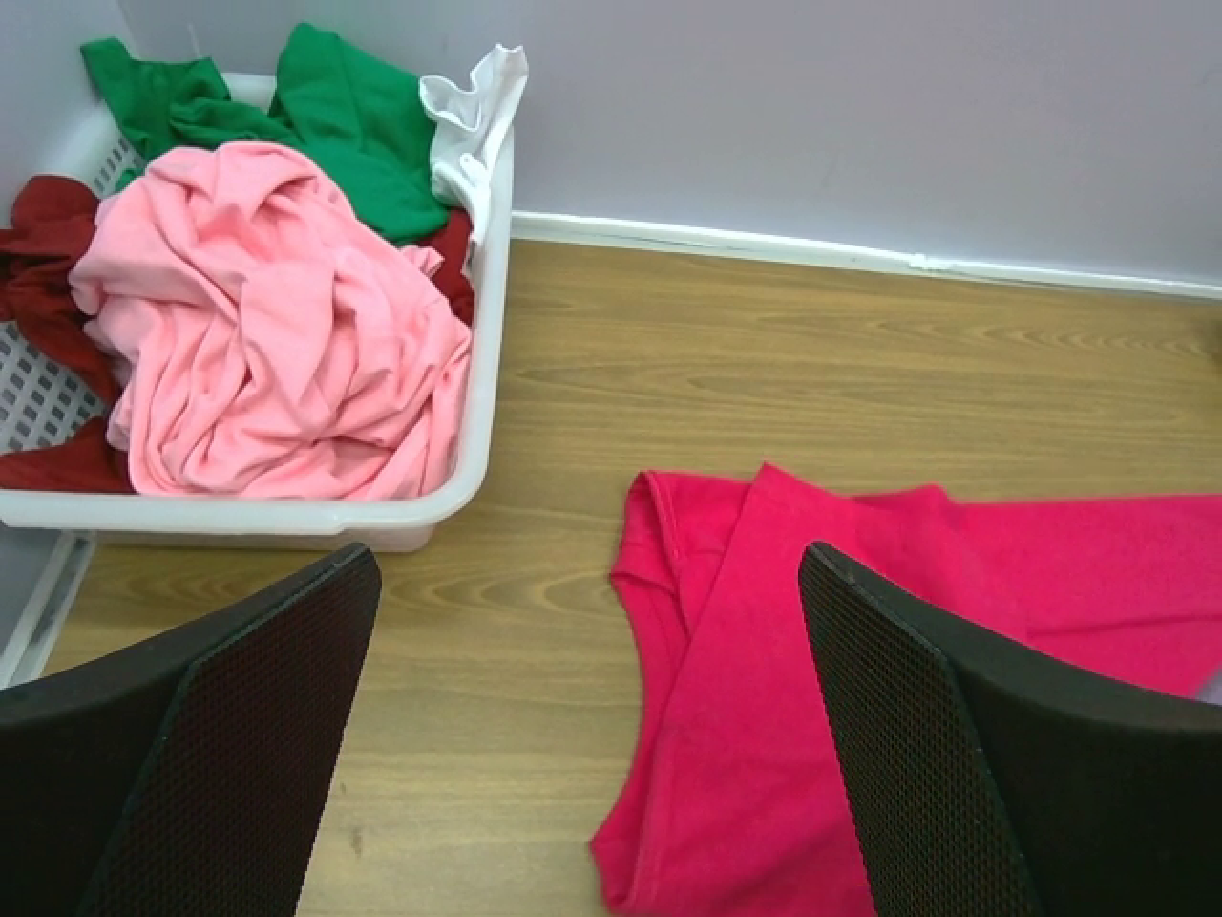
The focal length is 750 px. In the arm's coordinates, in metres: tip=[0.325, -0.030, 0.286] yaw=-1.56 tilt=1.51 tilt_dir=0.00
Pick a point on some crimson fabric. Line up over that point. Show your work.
Crimson fabric: at (728, 822)
Spot straight below the gripper: (538, 832)
Gap right in the picture ≈ 0.091 m
Gap up in the picture ≈ 0.003 m
Picture right, in the arm's axes = (cos(yaw), sin(yaw)) = (cos(-1.56), sin(-1.56)) = (0.011, -1.000)
Picture up, in the arm's axes = (-sin(yaw), cos(yaw)) = (1.000, 0.011)
Move = gap right × picture right + gap up × picture up = 0.091 × (0.011, -1.000) + 0.003 × (1.000, 0.011) = (0.004, -0.091) m
Goal = tip + move = (0.325, -0.030) + (0.004, -0.091) = (0.329, -0.121) m
Distance to move = √(0.004² + (-0.091)²) = 0.091 m
Already lined up (within 0.02 m)? 0.091 ≥ 0.02, so no
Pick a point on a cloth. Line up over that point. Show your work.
Cloth: at (294, 352)
Spot straight below the gripper: (538, 832)
Gap right in the picture ≈ -0.130 m
Gap up in the picture ≈ 0.179 m
Picture right, in the arm's axes = (cos(yaw), sin(yaw)) = (cos(-1.56), sin(-1.56)) = (0.011, -1.000)
Picture up, in the arm's axes = (-sin(yaw), cos(yaw)) = (1.000, 0.011)
Move = gap right × picture right + gap up × picture up = -0.130 × (0.011, -1.000) + 0.179 × (1.000, 0.011) = (0.178, 0.132) m
Goal = tip + move = (0.325, -0.030) + (0.178, 0.132) = (0.503, 0.102) m
Distance to move = √(0.178² + 0.132²) = 0.222 m
Already lined up (within 0.02 m)? 0.222 ≥ 0.02, so no
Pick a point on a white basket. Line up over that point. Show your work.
White basket: at (48, 402)
Spot straight below the gripper: (538, 832)
Gap right in the picture ≈ -0.279 m
Gap up in the picture ≈ 0.195 m
Picture right, in the arm's axes = (cos(yaw), sin(yaw)) = (cos(-1.56), sin(-1.56)) = (0.011, -1.000)
Picture up, in the arm's axes = (-sin(yaw), cos(yaw)) = (1.000, 0.011)
Move = gap right × picture right + gap up × picture up = -0.279 × (0.011, -1.000) + 0.195 × (1.000, 0.011) = (0.192, 0.281) m
Goal = tip + move = (0.325, -0.030) + (0.192, 0.281) = (0.517, 0.251) m
Distance to move = √(0.192² + 0.281²) = 0.340 m
Already lined up (within 0.02 m)? 0.340 ≥ 0.02, so no
